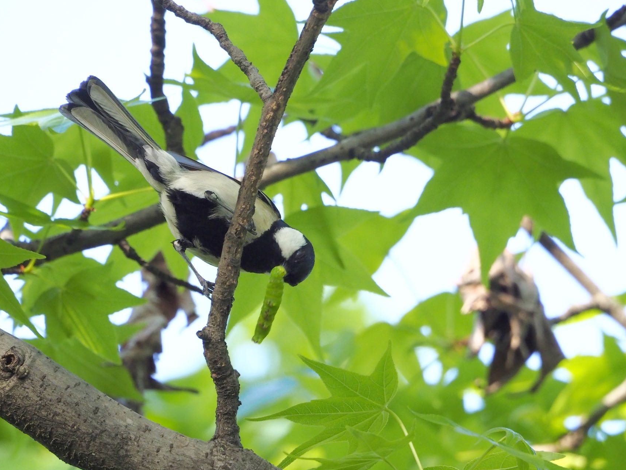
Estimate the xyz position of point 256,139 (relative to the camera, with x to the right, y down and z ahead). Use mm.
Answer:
(-143, -244, 3262)

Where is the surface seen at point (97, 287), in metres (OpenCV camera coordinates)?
(-0.77, 0.19, 4.59)

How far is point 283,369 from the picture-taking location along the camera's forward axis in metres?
12.2

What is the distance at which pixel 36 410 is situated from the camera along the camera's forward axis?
3007mm

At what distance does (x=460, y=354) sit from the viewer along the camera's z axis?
26.0 ft

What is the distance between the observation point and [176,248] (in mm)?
5413

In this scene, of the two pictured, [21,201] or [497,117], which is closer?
[21,201]

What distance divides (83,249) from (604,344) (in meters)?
3.57

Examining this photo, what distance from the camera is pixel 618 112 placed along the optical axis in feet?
15.9

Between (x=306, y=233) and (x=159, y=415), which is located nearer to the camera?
(x=306, y=233)

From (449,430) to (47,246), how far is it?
324 cm

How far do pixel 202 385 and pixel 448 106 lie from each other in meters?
7.76

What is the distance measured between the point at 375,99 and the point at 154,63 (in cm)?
93

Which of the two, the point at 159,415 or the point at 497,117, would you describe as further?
the point at 159,415

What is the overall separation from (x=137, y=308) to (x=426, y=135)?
7.50ft

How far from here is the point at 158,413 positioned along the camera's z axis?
10610 millimetres

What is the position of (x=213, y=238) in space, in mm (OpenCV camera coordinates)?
(-409, 14, 5280)

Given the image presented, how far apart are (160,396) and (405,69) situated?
6150mm

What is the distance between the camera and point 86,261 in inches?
189

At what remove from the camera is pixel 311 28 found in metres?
3.21

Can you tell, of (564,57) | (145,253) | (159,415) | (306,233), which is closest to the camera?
(564,57)

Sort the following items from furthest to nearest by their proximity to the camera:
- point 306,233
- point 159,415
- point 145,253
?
point 159,415 → point 145,253 → point 306,233

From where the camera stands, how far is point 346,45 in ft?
14.8
